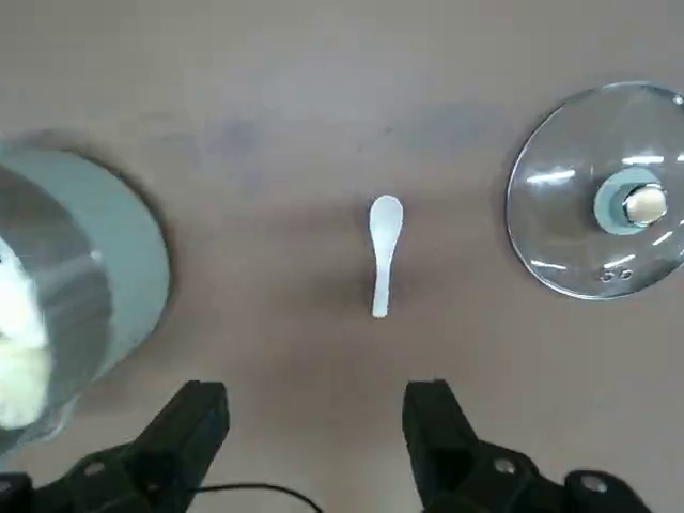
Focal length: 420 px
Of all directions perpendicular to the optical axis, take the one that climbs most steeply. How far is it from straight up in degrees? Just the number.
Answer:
76
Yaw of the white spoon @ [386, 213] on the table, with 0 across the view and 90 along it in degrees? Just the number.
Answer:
90
